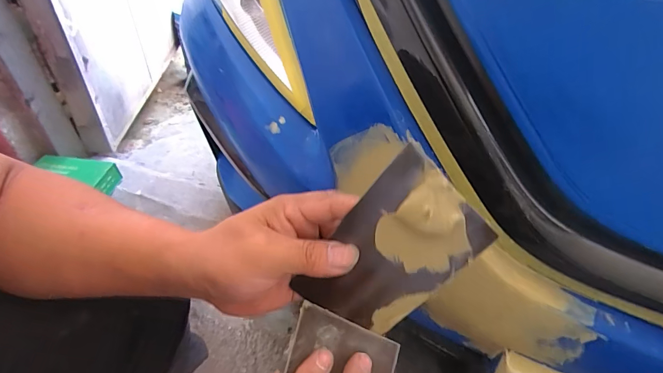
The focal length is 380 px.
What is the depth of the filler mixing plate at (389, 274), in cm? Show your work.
Edges: (423, 154), (297, 294)
Real size ≈ 11.9 cm
Apparent size = √((423 - 297)² + (294 - 154)²) = 188 px
Distance = focal length · real size / apparent size = 380 · 11.9 / 188 = 24.1 cm
